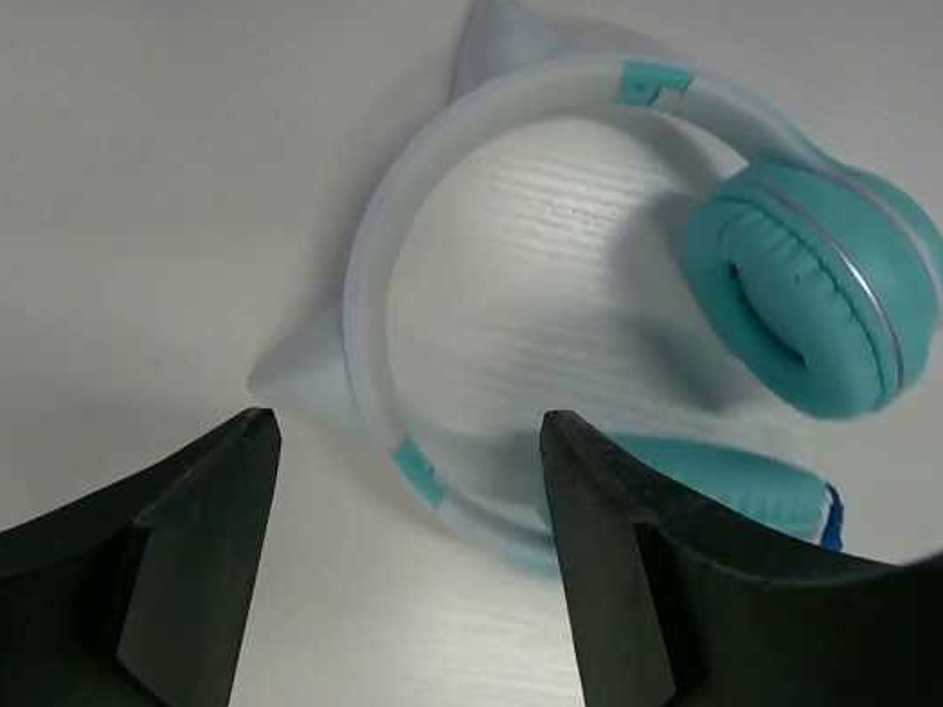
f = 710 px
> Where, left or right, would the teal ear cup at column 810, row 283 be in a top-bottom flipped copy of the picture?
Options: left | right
right
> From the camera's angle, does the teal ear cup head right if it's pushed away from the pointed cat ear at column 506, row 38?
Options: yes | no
yes
